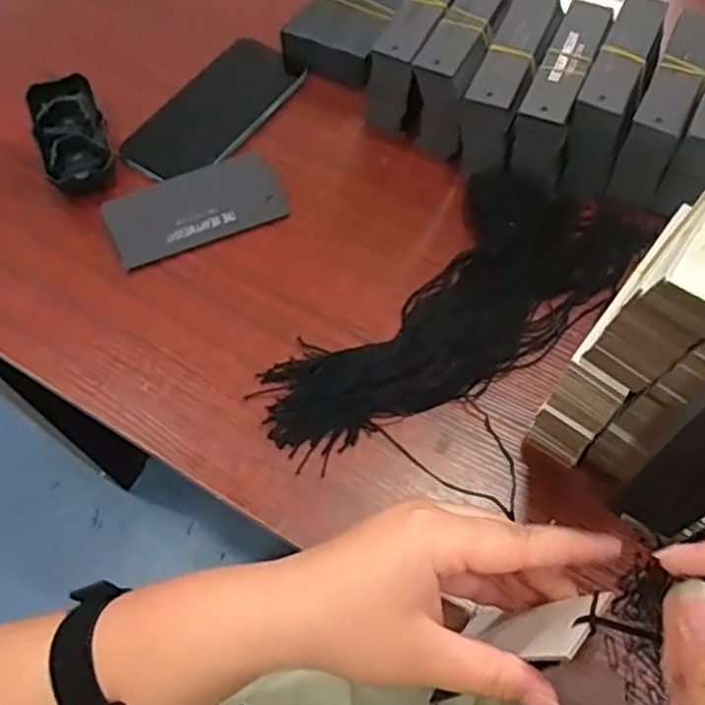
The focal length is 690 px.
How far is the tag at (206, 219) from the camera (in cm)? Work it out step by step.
Edge pixels: (110, 240), (280, 180)
Physical span across the view ≈ 13.5 cm
Span in the image = sqrt((280 - 110)^2 + (240 - 180)^2) = 180 px
Distance = focal length * physical span / span in the image = 690 * 13.5 / 180 = 51.8 cm
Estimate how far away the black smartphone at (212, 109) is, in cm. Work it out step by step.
Edge pixels: (146, 175), (280, 55)
Physical span across the view ≈ 14.6 cm
Span in the image = sqrt((280 - 146)^2 + (175 - 55)^2) = 180 px
Distance = focal length * physical span / span in the image = 690 * 14.6 / 180 = 56.0 cm
